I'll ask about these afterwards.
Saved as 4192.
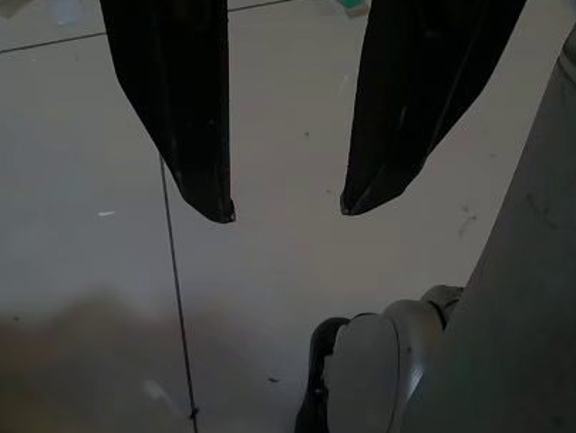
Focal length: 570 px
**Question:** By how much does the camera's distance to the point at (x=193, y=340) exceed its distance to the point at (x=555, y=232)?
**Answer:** 47.6 cm.

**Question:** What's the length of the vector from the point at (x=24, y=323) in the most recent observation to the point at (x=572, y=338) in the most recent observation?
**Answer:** 59.0 cm.

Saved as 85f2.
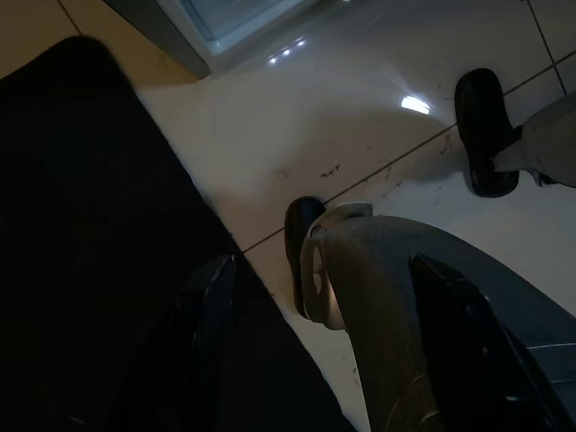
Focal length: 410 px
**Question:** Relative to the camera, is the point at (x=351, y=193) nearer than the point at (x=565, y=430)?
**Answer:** Nope.

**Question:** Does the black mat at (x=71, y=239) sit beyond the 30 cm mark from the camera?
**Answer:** Yep.

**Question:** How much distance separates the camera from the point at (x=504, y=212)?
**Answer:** 63.4 cm.

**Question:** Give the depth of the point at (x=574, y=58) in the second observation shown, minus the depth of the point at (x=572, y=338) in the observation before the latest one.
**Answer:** 48.3 cm.

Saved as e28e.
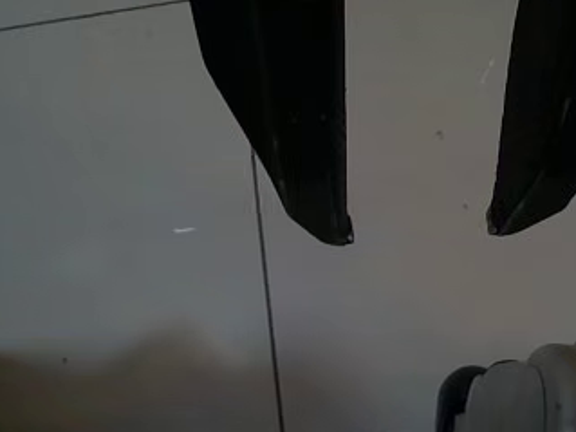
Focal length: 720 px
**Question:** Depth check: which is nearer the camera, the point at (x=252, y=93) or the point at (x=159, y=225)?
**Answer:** The point at (x=252, y=93).

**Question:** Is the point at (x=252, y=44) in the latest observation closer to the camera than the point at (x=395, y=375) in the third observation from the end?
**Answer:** Yep.

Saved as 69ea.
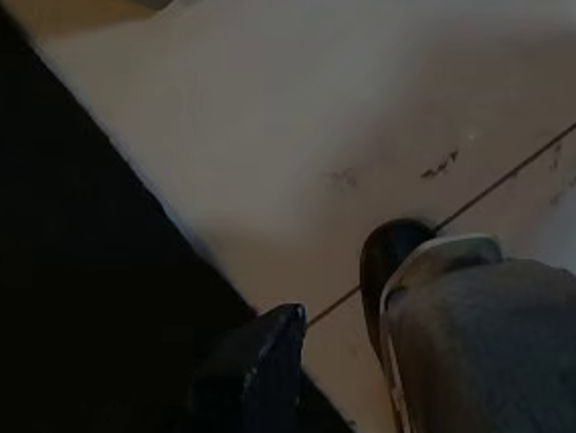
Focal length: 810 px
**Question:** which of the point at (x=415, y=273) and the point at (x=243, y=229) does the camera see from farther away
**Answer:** The point at (x=243, y=229).

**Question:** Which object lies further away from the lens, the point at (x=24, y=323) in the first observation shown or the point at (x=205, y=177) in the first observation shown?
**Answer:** The point at (x=24, y=323) in the first observation shown.

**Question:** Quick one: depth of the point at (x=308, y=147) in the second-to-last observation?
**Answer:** 8.5 cm.

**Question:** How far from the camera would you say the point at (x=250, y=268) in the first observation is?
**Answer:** 63.0 cm.

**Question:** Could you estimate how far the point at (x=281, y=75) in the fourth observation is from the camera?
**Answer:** 59.8 cm.

